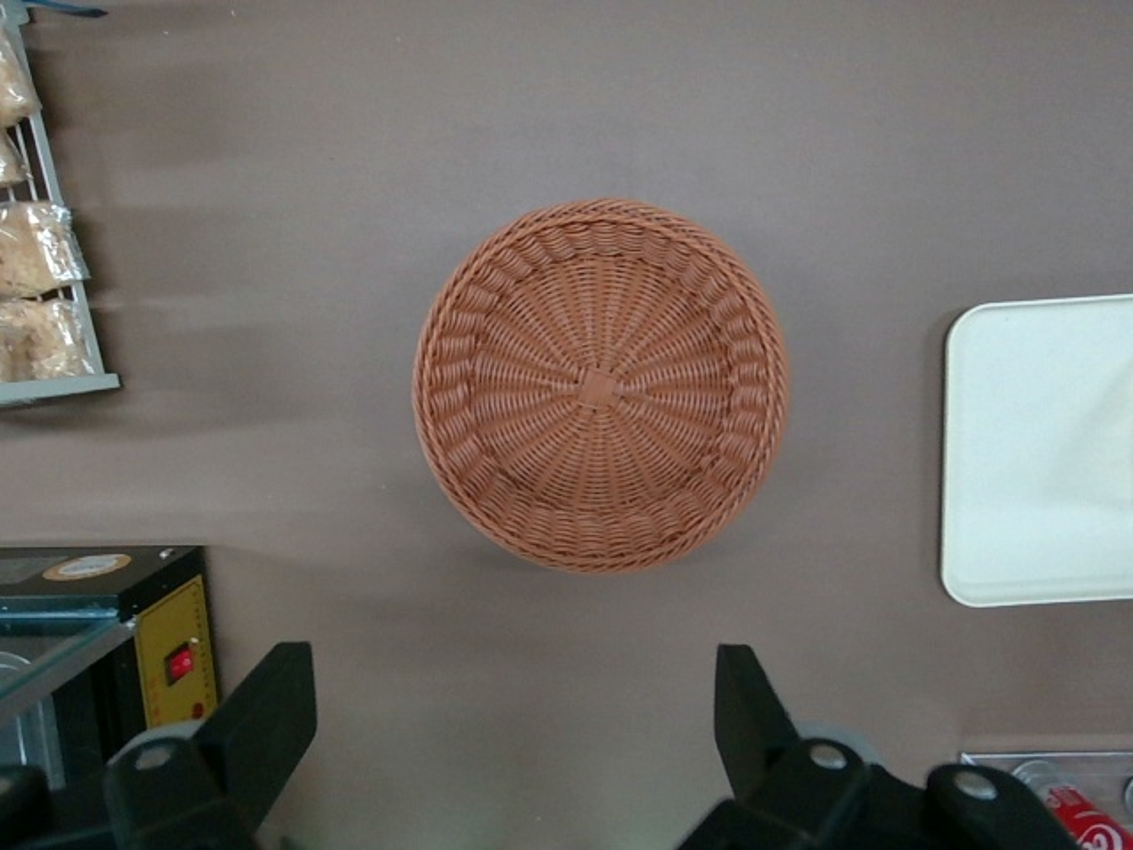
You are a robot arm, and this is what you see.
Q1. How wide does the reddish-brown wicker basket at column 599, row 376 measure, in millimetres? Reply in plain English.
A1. To fit around the reddish-brown wicker basket at column 599, row 376, the fingers should spread 290 millimetres.

